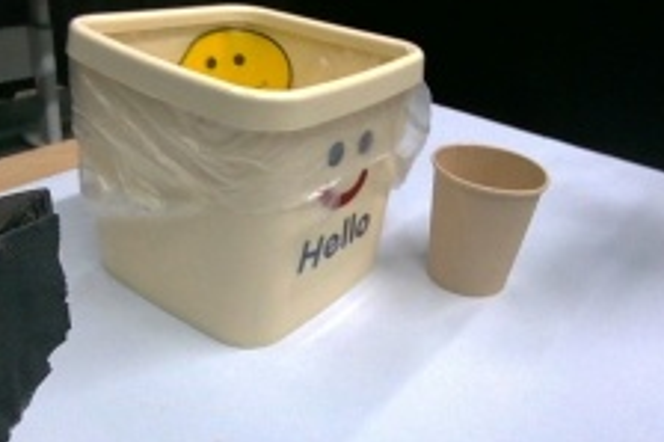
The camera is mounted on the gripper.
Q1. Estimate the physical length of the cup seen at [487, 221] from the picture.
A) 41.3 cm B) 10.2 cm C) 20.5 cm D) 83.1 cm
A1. B)

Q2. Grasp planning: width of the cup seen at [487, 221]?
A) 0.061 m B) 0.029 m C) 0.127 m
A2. A)

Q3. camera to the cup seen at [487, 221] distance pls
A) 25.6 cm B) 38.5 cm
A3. B)

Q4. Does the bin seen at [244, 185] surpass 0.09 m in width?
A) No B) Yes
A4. B)

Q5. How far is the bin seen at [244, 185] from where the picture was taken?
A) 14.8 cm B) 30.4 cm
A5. B)

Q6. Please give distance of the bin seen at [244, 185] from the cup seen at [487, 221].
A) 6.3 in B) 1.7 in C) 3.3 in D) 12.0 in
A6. A)

